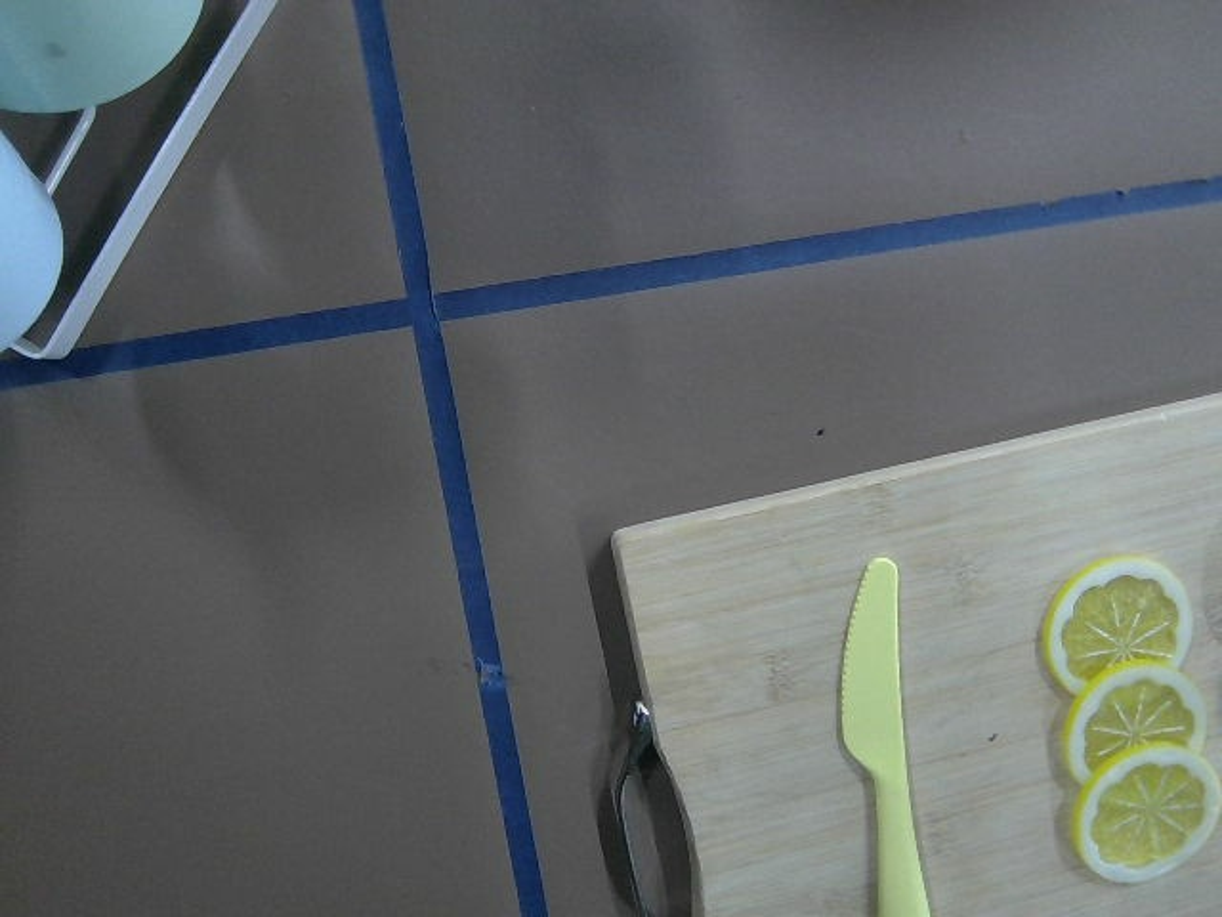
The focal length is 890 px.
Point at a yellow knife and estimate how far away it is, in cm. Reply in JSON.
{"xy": [871, 707], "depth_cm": 32.9}
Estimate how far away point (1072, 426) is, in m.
0.339
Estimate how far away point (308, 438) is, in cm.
31.4
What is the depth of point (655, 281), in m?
0.323
